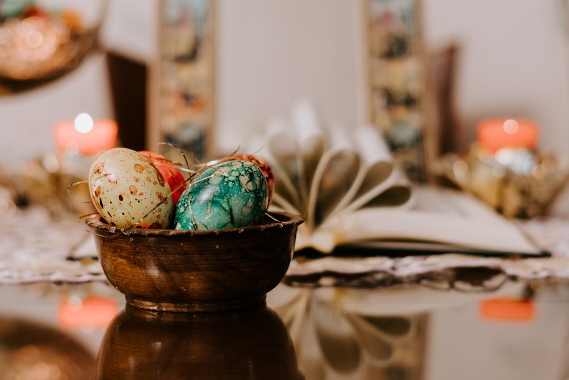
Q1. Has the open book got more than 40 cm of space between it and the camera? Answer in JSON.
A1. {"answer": true}

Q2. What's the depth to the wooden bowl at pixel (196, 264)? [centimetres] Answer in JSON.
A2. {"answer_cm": 48.0}

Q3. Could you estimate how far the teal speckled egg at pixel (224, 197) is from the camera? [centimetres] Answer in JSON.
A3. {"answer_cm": 49.2}

